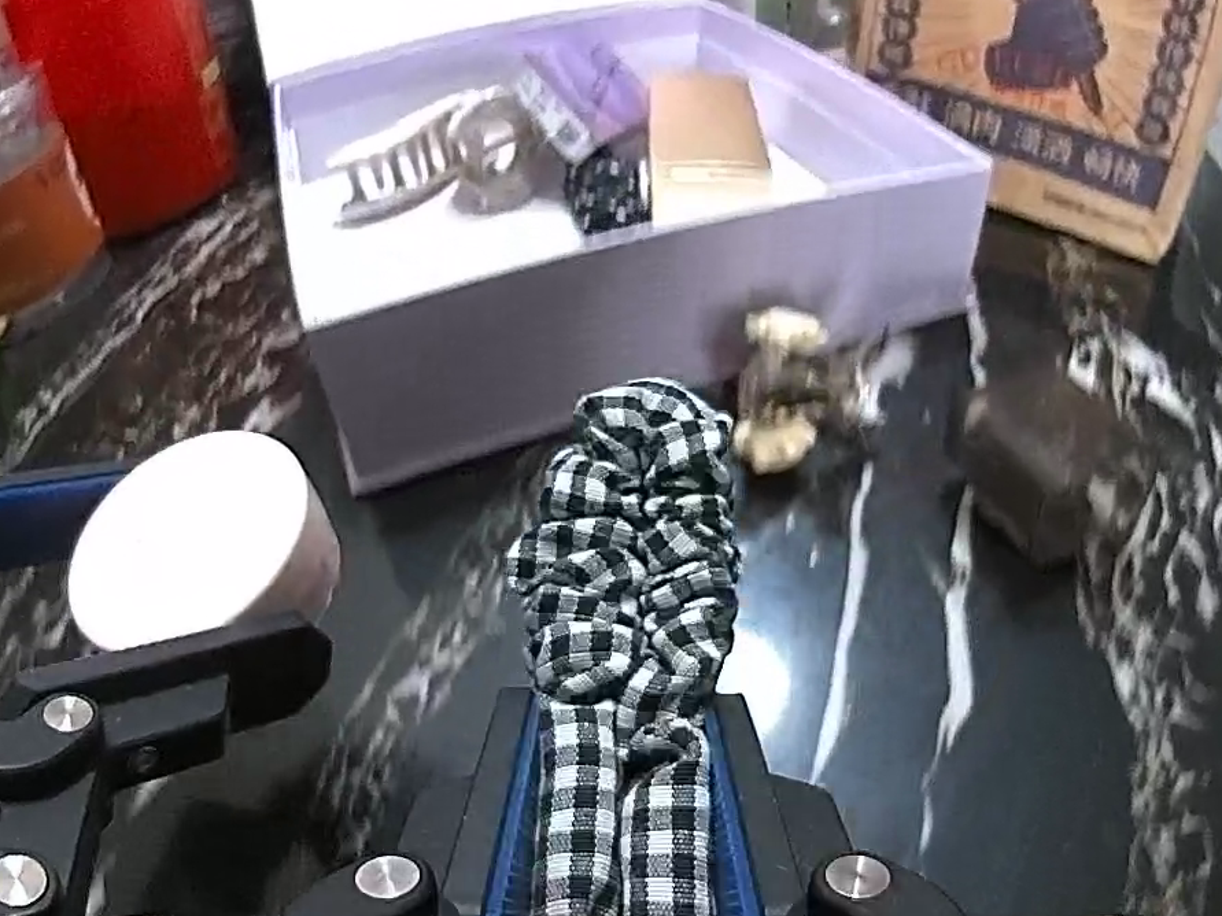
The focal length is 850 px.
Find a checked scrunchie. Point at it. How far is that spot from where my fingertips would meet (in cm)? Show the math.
Where the fingertips would meet: at (629, 723), depth ≈ 12.9 cm
Checked scrunchie: at (627, 556), depth ≈ 12.4 cm
Ahead = object depth − fingertip depth = 12.4 − 12.9 = -0.5 cm
Right of the fingertips ≈ 0.0 cm
Down from the fingertips ≈ -2.7 cm
Straight-line distance = √(ahead² + right² + down²) = √((-0.5)² + 0.0² + (-2.7)²) = 2.7 cm
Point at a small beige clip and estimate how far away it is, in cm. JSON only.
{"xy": [786, 392], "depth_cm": 22.3}
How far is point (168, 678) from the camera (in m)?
0.10
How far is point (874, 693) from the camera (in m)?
0.19
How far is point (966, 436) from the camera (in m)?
0.21
